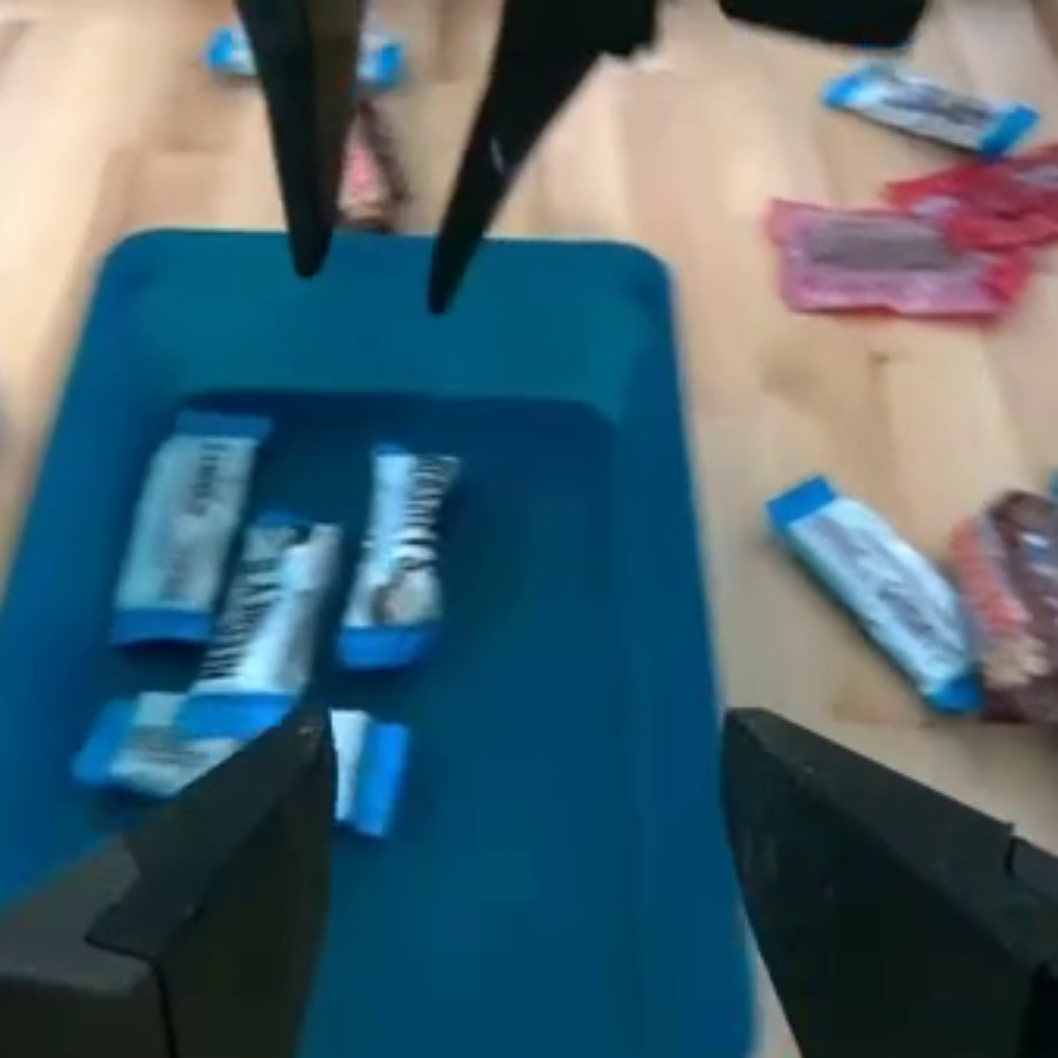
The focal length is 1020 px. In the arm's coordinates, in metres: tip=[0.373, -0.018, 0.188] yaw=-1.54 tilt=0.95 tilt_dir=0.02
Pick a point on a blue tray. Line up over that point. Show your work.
Blue tray: at (539, 956)
Spot straight below the gripper: (473, 1051)
Gap right in the image ≈ 0.019 m
Gap up in the image ≈ 0.024 m
Image right, in the arm's axes = (cos(yaw), sin(yaw)) = (cos(-1.54), sin(-1.54)) = (0.031, -1.000)
Image up, in the arm's axes = (-sin(yaw), cos(yaw)) = (1.000, 0.031)
Move = gap right × image right + gap up × image up = 0.019 × (0.031, -1.000) + 0.024 × (1.000, 0.031) = (0.025, -0.018) m
Target = tip + move = (0.373, -0.018) + (0.025, -0.018) = (0.398, -0.036) m
Distance to move = √(0.025² + (-0.018)²) = 0.031 m
Lined up to begin with (within 0.02 m)? 0.031 ≥ 0.02, so no
